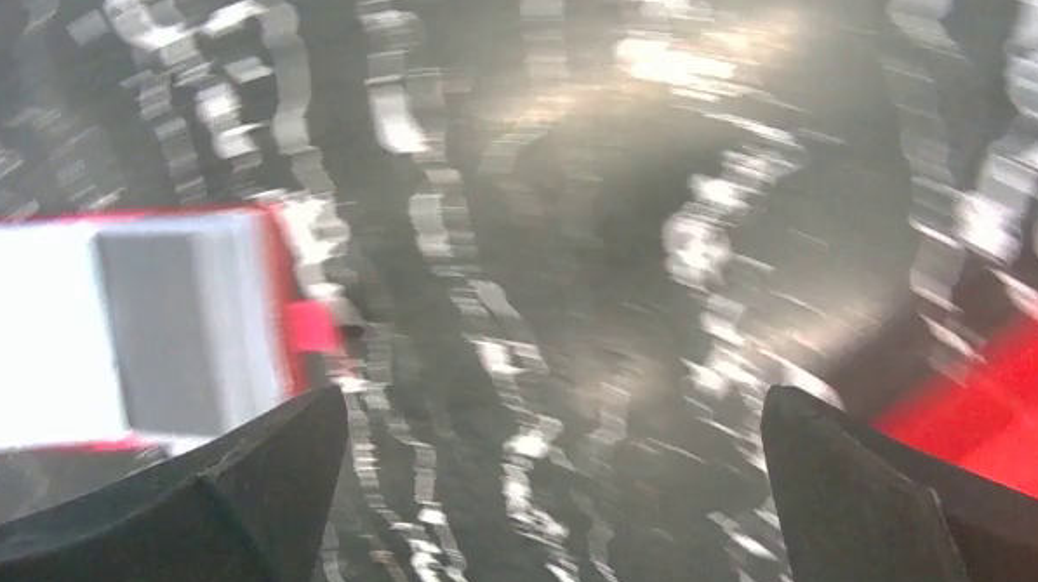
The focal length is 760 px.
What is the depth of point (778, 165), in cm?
28.2
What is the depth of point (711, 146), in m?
0.283
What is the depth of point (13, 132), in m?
0.313
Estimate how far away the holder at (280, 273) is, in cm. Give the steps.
Actual size ≈ 9.9 cm
Opposite edges: (128, 212), (142, 446)
Apparent size = √((142 - 128)² + (446 - 212)²) = 234 px
Depth = focal length · actual size / apparent size = 760 · 9.9 / 234 = 32.2 cm
